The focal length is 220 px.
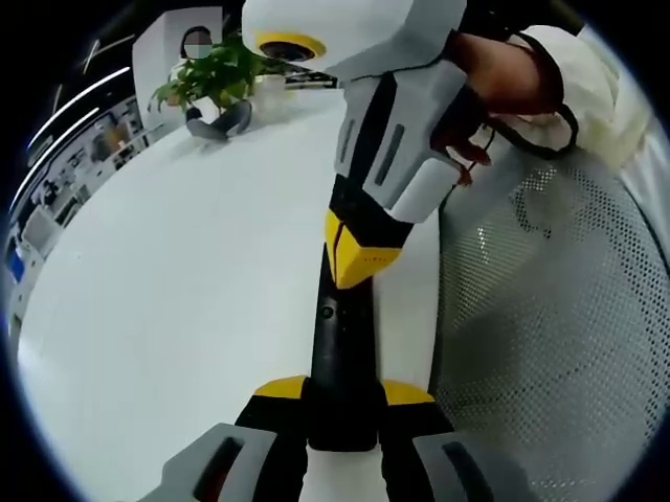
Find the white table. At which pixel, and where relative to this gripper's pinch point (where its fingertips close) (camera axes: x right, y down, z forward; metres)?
[168,304], offset (-0.157, -0.017, 0.025)

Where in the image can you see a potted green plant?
[215,78]

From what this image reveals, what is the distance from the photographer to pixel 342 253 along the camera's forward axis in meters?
0.12

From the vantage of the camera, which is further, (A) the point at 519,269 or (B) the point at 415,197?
(A) the point at 519,269

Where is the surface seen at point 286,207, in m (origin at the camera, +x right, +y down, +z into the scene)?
(-0.065, -0.065, 0.229)

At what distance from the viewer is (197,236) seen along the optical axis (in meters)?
0.20

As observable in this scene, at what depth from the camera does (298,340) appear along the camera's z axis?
0.463ft

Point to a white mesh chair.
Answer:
[555,345]

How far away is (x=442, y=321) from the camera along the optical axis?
0.513 ft

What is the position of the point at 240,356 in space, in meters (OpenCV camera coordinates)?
(-0.072, 0.061, 0.131)

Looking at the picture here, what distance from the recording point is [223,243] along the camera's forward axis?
0.20 m

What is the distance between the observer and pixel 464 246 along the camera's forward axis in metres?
0.18

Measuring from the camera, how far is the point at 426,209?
8.6cm

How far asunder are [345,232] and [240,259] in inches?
4.56

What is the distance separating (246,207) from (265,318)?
0.14m

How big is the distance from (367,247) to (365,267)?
0.057ft

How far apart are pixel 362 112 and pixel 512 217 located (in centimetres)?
13.2

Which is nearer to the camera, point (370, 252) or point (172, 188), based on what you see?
point (370, 252)

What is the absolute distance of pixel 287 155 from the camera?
1.048 ft
